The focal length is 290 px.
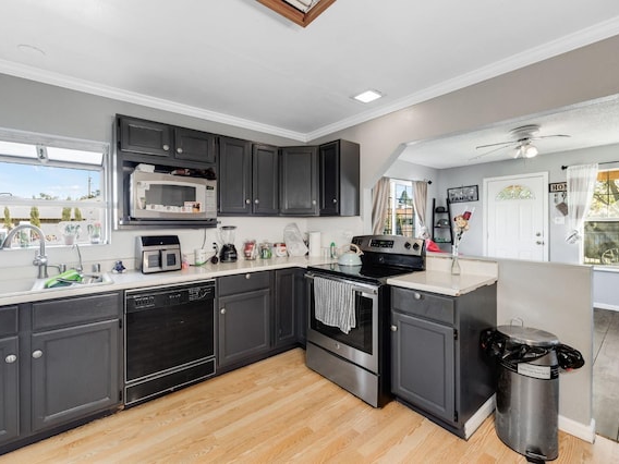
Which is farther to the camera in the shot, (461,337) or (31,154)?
(31,154)

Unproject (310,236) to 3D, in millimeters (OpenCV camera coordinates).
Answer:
(4, 61, 3612)

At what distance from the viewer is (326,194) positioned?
3253 mm

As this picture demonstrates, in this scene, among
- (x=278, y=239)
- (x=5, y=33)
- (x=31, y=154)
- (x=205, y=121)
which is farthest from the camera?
(x=278, y=239)

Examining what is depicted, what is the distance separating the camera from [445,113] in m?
2.48

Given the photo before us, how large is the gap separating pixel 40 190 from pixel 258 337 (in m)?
2.23

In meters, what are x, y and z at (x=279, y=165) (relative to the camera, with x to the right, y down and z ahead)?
(-0.35, -0.78, 3.38)

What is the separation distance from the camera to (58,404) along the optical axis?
1.81m

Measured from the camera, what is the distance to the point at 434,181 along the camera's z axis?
6333 millimetres

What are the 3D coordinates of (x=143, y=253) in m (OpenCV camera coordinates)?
(-1.41, 0.18, 2.44)

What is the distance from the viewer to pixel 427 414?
2.06m

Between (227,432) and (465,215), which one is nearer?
(227,432)

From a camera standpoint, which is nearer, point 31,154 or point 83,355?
point 83,355

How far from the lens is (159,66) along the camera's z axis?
216cm

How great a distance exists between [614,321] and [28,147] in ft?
22.6

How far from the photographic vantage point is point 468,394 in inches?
75.3

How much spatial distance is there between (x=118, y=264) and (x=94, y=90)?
4.81 feet

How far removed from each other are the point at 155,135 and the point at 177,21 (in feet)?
3.57

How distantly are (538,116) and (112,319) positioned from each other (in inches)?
128

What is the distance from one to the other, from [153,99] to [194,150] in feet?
1.96

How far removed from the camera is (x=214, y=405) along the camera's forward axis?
2.17m

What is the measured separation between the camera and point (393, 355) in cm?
219

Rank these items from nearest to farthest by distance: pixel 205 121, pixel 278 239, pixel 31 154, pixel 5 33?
pixel 5 33 → pixel 31 154 → pixel 205 121 → pixel 278 239
